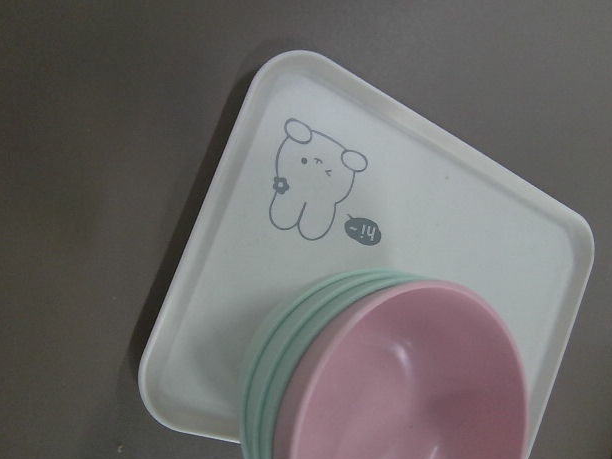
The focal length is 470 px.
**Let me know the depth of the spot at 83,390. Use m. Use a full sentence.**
From the lens, the spot at 83,390 is about 0.238 metres away.

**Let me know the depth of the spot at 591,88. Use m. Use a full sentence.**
From the lens, the spot at 591,88 is about 0.382 metres away.

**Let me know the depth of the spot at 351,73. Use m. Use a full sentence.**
From the lens, the spot at 351,73 is about 0.281 metres away.

